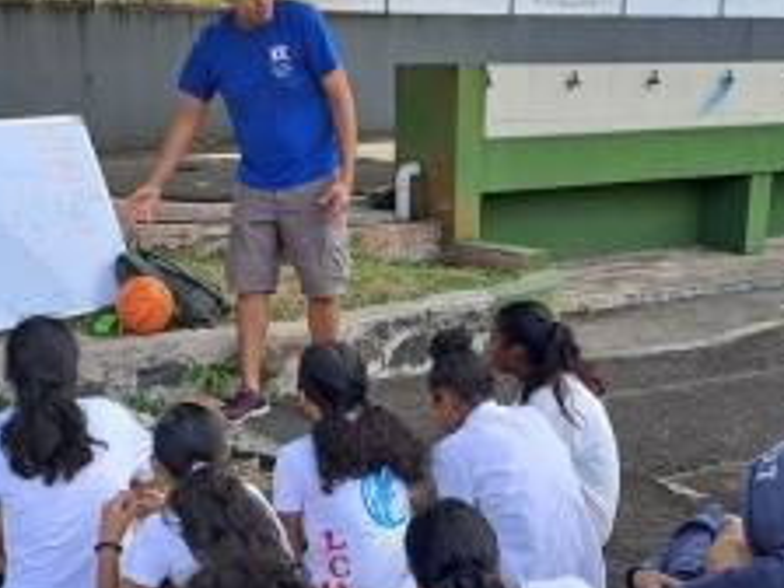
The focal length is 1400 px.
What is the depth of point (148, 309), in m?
6.445
